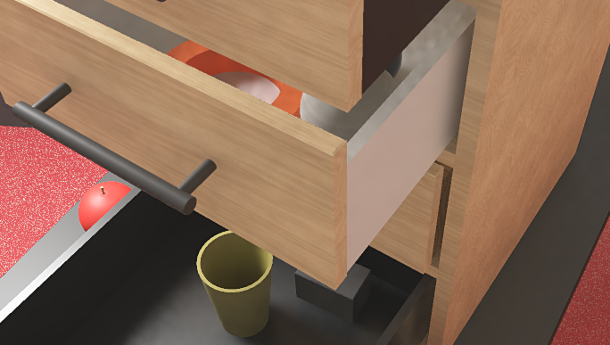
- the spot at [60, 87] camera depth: 503 mm
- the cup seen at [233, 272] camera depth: 759 mm
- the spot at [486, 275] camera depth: 759 mm
